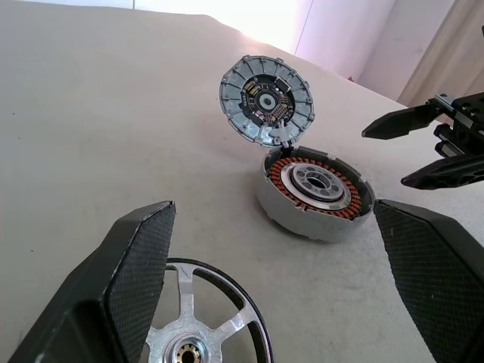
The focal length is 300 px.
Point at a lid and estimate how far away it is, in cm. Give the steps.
Location: (266, 101)
Edges: (233, 67), (300, 134)
Span in the image = √((300 - 233)² + (134 - 67)²) = 95 px
Real span ≈ 7.7 cm
Depth = focal length × real span / span in the image = 300 × 7.7 / 95 = 24.3 cm
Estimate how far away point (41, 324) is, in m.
0.054
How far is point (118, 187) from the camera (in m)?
0.196
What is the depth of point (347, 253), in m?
0.209
